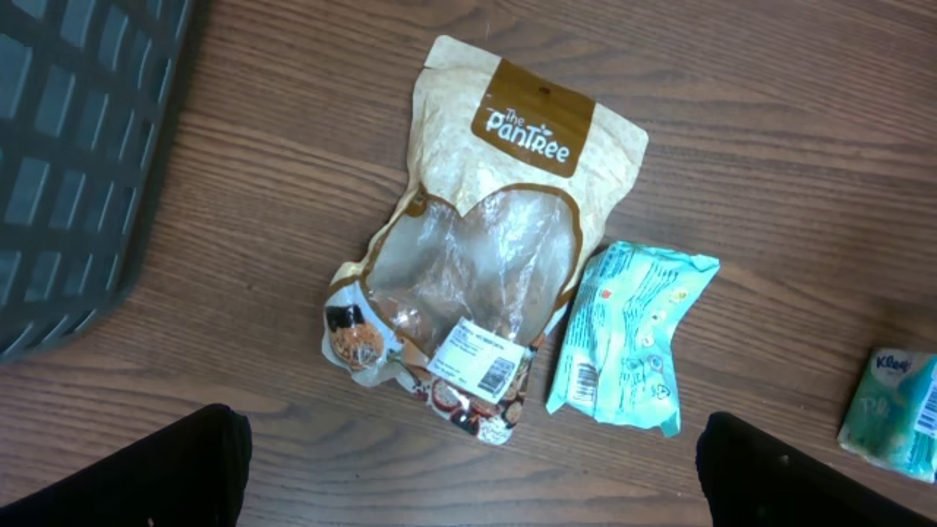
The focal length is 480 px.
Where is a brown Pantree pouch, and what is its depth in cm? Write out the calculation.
Position in the image: (444, 308)
Edges: (405, 386), (547, 83)
Apparent size = sqrt((547 - 405)^2 + (386 - 83)^2) = 335 px
Physical size: about 21.0 cm
Depth = focal length * physical size / apparent size = 480 * 21.0 / 335 = 30.1 cm
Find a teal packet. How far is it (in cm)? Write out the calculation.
Position in the image: (646, 280)
Edges: (612, 422), (653, 248)
Apparent size = sqrt((653 - 612)^2 + (422 - 248)^2) = 179 px
Physical size: about 11.0 cm
Depth = focal length * physical size / apparent size = 480 * 11.0 / 179 = 29.5 cm
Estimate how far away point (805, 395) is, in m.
0.330
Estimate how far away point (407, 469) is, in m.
0.306
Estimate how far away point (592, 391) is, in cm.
29.2
